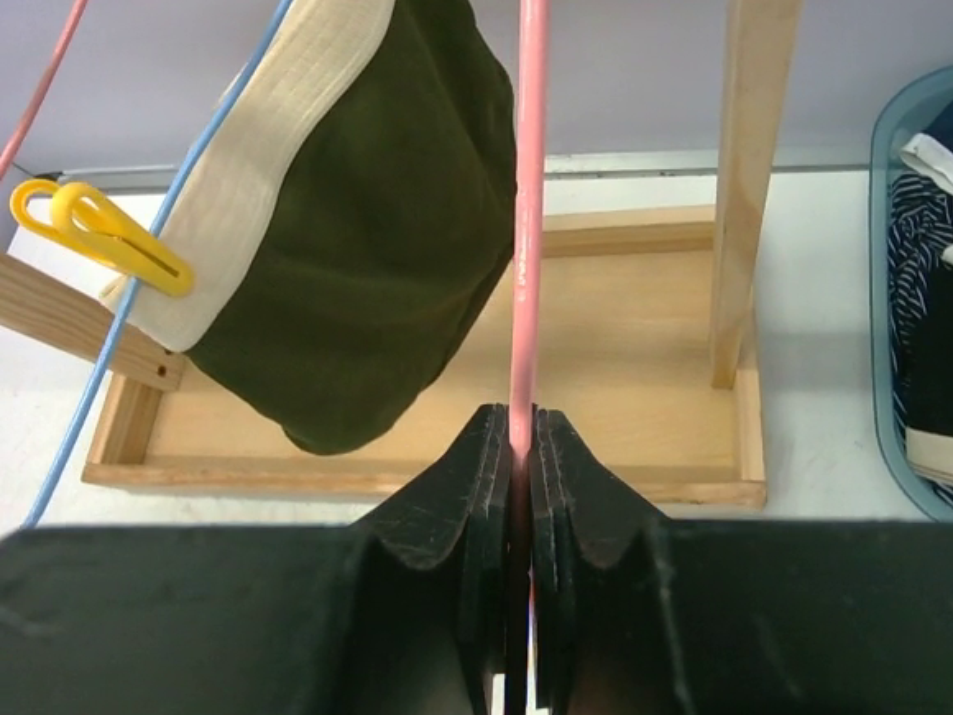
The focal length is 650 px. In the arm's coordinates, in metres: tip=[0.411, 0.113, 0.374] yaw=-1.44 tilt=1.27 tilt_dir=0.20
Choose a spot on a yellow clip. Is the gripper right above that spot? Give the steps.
Yellow clip: at (89, 226)
Spot straight below the gripper: (628, 542)
Offset right in the image ≈ -0.140 m
Offset up in the image ≈ 0.070 m
Image right, in the arm's axes = (cos(yaw), sin(yaw)) = (cos(-1.44), sin(-1.44)) = (0.130, -0.991)
Image up, in the arm's axes = (-sin(yaw), cos(yaw)) = (0.991, 0.130)
Move = offset right × image right + offset up × image up = -0.140 × (0.130, -0.991) + 0.070 × (0.991, 0.130) = (0.051, 0.148) m
Target = tip + move = (0.411, 0.113) + (0.051, 0.148) = (0.462, 0.261) m
Length of the move = √(0.051² + 0.148²) = 0.157 m
Lined up (within 0.02 m)? 0.157 ≥ 0.02, so no
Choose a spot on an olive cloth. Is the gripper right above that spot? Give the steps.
Olive cloth: at (340, 224)
Spot straight below the gripper: (628, 542)
Offset right in the image ≈ -0.113 m
Offset up in the image ≈ 0.131 m
Image right, in the arm's axes = (cos(yaw), sin(yaw)) = (cos(-1.44), sin(-1.44)) = (0.130, -0.991)
Image up, in the arm's axes = (-sin(yaw), cos(yaw)) = (0.991, 0.130)
Move = offset right × image right + offset up × image up = -0.113 × (0.130, -0.991) + 0.131 × (0.991, 0.130) = (0.115, 0.129) m
Target = tip + move = (0.411, 0.113) + (0.115, 0.129) = (0.526, 0.242) m
Length of the move = √(0.115² + 0.129²) = 0.173 m
Lined up (within 0.02 m)? 0.173 ≥ 0.02, so no
